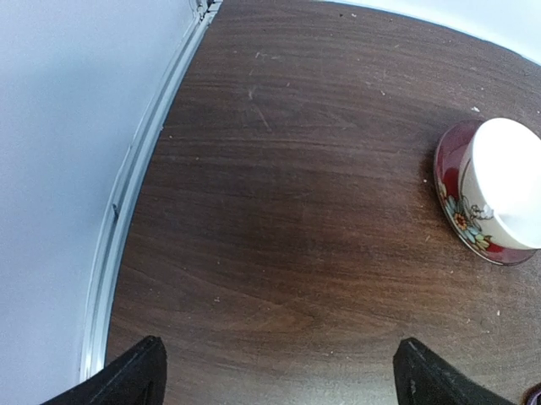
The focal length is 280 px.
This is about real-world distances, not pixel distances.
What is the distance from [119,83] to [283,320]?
0.295 meters

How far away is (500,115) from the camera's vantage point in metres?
0.276

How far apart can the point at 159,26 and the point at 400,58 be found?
0.317m

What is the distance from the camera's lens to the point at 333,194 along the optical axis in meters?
0.250

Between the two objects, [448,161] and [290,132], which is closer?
[448,161]

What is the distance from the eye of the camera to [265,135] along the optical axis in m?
0.272

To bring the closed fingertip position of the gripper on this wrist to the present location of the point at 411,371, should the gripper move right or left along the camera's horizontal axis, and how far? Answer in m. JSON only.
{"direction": "right", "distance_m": 0.044}

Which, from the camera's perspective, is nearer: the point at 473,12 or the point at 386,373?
the point at 386,373

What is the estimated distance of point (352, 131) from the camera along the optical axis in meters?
0.270

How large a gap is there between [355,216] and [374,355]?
121 mm

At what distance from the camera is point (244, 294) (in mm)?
226

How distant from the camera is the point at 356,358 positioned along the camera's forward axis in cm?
20.5

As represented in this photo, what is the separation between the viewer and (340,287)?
0.736ft

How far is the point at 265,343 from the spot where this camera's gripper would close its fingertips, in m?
0.131

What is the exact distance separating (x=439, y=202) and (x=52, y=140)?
0.359m

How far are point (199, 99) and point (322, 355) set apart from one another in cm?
28.3

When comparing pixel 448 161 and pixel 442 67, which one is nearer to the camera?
pixel 448 161

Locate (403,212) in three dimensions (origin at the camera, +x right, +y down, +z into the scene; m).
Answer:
(0.114, 0.001, 0.242)

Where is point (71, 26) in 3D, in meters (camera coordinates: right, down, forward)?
(-0.186, -0.166, 0.171)

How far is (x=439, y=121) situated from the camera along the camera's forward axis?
0.893 ft

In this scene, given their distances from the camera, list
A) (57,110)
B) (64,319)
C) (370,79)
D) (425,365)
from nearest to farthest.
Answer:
(425,365), (57,110), (64,319), (370,79)

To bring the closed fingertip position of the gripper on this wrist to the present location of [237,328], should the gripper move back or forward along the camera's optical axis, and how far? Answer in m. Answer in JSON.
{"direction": "forward", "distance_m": 0.124}

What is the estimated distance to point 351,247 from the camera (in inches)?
9.22

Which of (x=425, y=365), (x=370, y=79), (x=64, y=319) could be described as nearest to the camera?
(x=425, y=365)

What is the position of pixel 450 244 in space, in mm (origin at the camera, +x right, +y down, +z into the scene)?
(160, 31, 230)

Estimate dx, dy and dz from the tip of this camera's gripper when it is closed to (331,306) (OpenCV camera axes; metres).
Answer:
(0.042, 0.025, 0.126)

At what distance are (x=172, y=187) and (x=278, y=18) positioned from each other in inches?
10.95
